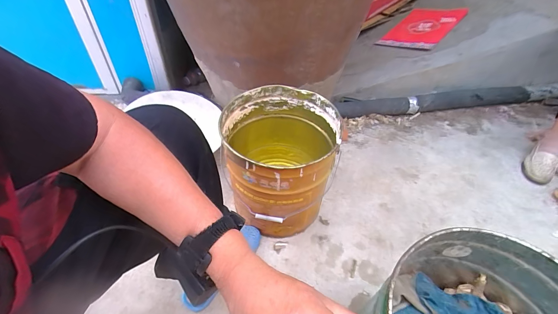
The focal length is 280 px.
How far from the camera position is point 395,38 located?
143.6 cm

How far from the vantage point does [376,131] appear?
1.157 meters

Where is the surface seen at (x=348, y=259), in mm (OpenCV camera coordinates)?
(197, 292, 787)

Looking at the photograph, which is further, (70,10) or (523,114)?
(523,114)

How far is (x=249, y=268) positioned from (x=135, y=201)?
141 millimetres

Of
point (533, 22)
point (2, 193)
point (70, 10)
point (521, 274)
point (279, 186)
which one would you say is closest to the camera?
point (2, 193)

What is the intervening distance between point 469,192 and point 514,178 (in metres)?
0.209

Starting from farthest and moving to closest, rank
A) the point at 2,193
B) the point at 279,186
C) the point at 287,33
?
the point at 287,33, the point at 279,186, the point at 2,193

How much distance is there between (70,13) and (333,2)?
3.156 feet

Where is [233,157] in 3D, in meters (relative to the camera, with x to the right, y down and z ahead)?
(-0.104, 0.001, 0.625)

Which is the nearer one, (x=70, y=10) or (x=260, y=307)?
(x=260, y=307)

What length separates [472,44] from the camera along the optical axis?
1230 millimetres

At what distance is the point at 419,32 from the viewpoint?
1420 millimetres

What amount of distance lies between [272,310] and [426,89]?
126.0 cm

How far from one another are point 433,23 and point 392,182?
97.5cm

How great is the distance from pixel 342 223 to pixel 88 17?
46.12 inches

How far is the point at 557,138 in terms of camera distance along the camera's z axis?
997mm

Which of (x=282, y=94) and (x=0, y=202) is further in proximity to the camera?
(x=282, y=94)

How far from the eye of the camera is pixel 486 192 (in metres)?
0.982

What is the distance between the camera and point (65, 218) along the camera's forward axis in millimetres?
327

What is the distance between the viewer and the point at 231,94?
1005 millimetres

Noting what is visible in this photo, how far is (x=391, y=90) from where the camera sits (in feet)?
4.061

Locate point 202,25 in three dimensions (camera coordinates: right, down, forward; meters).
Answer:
(-0.221, -0.377, 0.797)
